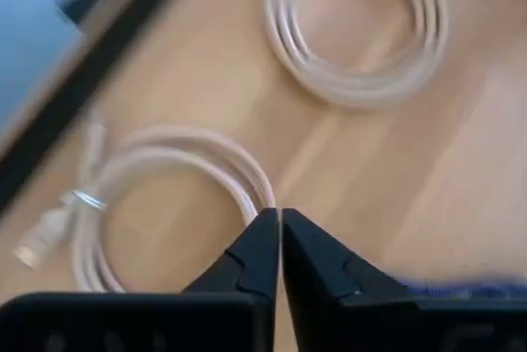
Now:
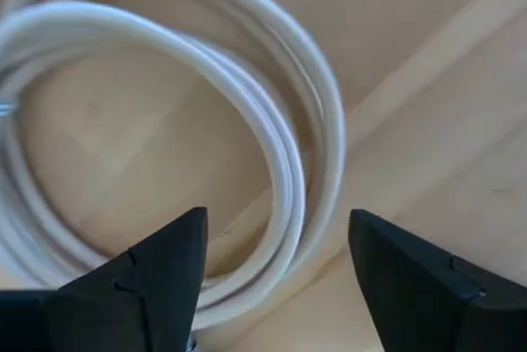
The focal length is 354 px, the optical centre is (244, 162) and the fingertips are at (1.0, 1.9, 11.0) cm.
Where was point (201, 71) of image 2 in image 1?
[214, 176]
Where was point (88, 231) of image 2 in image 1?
[128, 285]
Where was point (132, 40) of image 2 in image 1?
[178, 165]
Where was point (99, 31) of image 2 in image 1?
[161, 164]
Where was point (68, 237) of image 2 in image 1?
[120, 289]
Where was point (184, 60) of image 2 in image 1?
[206, 172]
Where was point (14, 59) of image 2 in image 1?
[119, 179]
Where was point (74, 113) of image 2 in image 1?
[135, 211]
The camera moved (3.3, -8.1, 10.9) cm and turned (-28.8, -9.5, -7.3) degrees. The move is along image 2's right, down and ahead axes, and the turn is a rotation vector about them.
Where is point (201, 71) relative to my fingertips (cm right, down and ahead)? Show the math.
Same point in image 1: (214, 176)
Lens distortion: small
Corrected for the turn = (214, 176) rotated by (28.8, 9.5, 7.3) degrees = (285, -15)
Shift in y = -15 - 71 = -86 px
Pixels from centre = -15 - 162 = -177 px
Depth = (focal length * move down - pixels from centre * move ahead) / shift = (354 * (-8.1) - (-177) * 10.9) / (-86) = (-2867.4 - (-1929.3)) / (-86) = -938.1 / (-86) = 10.9 cm
Right of the camera = (x - centre x) * depth / focal length = (201 - 244) * 10.9 / 354 = -1.3 cm
Down from the camera = (y - centre y) * depth / focal length = (71 - 162) * 10.9 / 354 = -2.8 cm
Offset = (right, down, depth) - fingertips = (-1.3, -2.8, 10.9) - (1.0, 1.9, 11.0) = (-2.3, -4.7, -0.1) cm
Would the fingertips close on that exact spot? no
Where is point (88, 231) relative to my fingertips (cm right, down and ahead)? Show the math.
Same point in image 1: (128, 285)
Lens distortion: small
Corrected for the turn = (128, 285) rotated by (28.8, 9.5, 7.3) degrees = (191, 90)
Shift in y = 90 - 231 = -141 px
Pixels from centre = 90 - 162 = -72 px
Depth = (focal length * move down - pixels from centre * move ahead) / shift = (354 * (-8.1) - (-72) * 10.9) / (-141) = (-2867.4 - (-784.8)) / (-141) = -2082.6 / (-141) = 14.8 cm
Right of the camera = (x - centre x) * depth / focal length = (88 - 244) * 14.8 / 354 = -6.5 cm
Down from the camera = (y - centre y) * depth / focal length = (231 - 162) * 14.8 / 354 = 2.9 cm
Offset = (right, down, depth) - fingertips = (-6.5, 2.9, 14.8) - (1.0, 1.9, 11.0) = (-7.5, 1.0, 3.8) cm
Would the fingertips close on that exact spot? no
